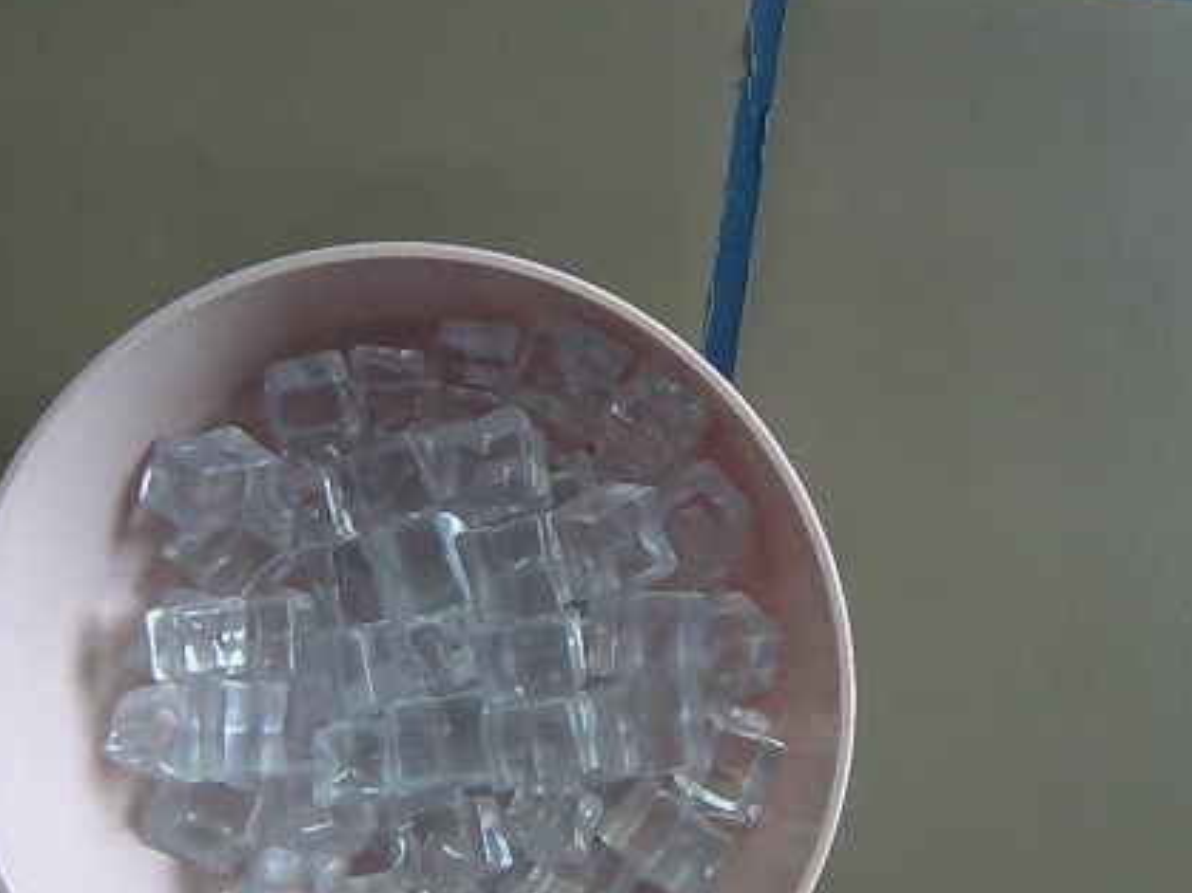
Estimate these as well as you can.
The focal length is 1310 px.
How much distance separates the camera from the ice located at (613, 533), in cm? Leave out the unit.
33.2
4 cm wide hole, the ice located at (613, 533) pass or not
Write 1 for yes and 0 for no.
1
